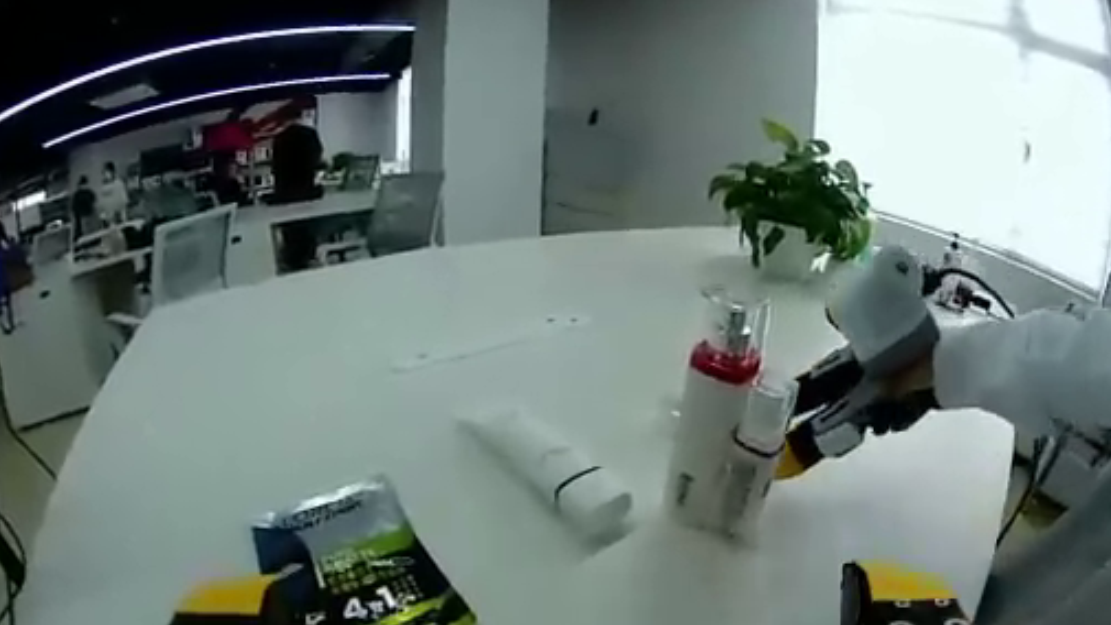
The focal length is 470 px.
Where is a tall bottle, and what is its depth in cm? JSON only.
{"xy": [724, 359], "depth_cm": 26.1}
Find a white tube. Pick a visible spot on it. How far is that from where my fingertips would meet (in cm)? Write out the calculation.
Where the fingertips would meet: at (557, 540), depth ≈ 12.4 cm
White tube: at (579, 487), depth ≈ 30.7 cm
Forward = object depth - fingertip depth = 30.7 - 12.4 = 18.3 cm
Right of the fingertips ≈ 1.2 cm
Down from the fingertips ≈ 3.5 cm
Straight-line distance = sqrt(forward^2 + right^2 + down^2) = sqrt(18.3^2 + 1.2^2 + 3.5^2) = 18.7 cm
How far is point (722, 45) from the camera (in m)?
2.24
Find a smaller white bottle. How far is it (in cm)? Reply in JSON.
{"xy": [755, 450], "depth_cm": 26.0}
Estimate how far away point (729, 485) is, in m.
0.28
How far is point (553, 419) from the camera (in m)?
0.43
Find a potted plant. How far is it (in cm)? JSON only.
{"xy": [799, 207], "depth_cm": 85.4}
